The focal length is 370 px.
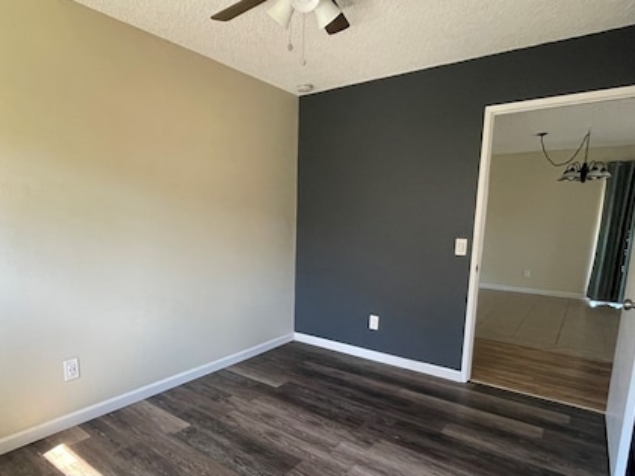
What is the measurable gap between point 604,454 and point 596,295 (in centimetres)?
525

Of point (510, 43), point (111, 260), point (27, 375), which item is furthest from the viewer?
point (510, 43)

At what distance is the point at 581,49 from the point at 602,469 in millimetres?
2462

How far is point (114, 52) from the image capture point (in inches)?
89.4

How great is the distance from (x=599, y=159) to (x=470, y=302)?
5.25 metres

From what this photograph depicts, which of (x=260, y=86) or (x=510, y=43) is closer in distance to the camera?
(x=510, y=43)

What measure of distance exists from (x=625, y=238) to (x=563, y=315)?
190 cm

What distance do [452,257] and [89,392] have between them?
108 inches

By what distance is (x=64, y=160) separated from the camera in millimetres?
2031

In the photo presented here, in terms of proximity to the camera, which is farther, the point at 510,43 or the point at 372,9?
the point at 510,43

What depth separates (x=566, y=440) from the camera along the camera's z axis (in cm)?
222

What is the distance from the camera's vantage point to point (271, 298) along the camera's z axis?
356cm

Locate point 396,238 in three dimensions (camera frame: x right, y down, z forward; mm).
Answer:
(654, 29, 3295)

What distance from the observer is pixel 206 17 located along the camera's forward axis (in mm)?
2302

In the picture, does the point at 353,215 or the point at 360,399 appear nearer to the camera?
the point at 360,399

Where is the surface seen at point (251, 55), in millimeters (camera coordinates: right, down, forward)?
(-495, -1281, 2820)

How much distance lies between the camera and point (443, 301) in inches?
121

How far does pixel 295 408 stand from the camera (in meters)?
2.42

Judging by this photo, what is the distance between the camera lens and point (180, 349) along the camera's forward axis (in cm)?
269

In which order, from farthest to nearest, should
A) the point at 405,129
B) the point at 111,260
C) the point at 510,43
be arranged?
the point at 405,129 > the point at 510,43 > the point at 111,260

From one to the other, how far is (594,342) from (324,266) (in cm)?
309

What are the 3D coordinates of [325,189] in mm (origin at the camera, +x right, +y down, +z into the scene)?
(51, -430, 3672)

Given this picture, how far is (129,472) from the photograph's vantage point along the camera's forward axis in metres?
1.67
